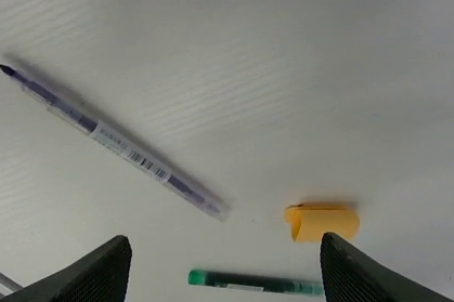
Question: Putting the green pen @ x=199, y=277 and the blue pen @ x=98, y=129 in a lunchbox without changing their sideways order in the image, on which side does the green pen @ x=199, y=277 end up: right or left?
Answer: Right.

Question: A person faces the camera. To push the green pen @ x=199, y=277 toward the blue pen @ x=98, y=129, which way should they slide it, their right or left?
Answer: Right.

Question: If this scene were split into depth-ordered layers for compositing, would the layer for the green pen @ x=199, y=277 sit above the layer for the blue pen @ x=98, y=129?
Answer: No.

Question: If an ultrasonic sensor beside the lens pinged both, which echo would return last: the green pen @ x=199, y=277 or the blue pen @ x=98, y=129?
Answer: The green pen.

